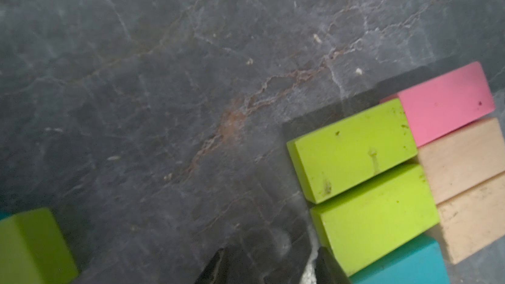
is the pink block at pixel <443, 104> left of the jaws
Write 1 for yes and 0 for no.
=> 0
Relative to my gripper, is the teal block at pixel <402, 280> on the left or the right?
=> Right.
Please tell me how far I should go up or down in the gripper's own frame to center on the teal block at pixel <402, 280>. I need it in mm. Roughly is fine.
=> Down: 11 millimetres.
